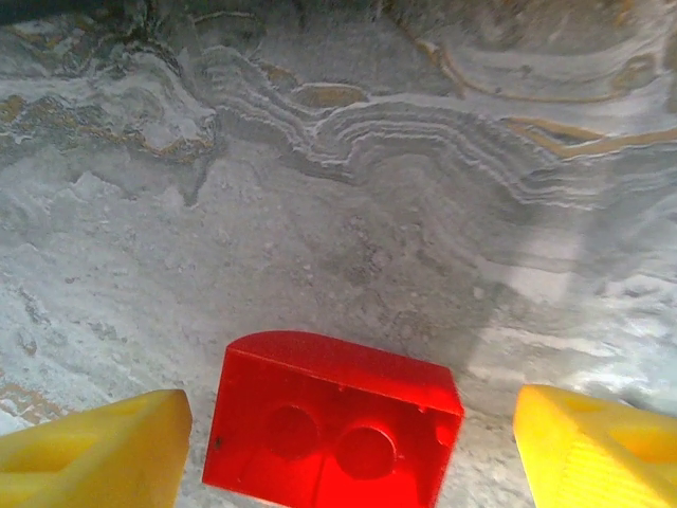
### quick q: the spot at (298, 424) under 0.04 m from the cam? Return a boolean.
False

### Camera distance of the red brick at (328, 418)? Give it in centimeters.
8.4 cm.

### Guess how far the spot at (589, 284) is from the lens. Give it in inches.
3.7 in.

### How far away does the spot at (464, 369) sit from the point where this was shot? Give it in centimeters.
10.1 cm.

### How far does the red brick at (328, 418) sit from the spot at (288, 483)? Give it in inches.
0.7 in.

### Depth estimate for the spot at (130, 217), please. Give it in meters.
0.105 m.

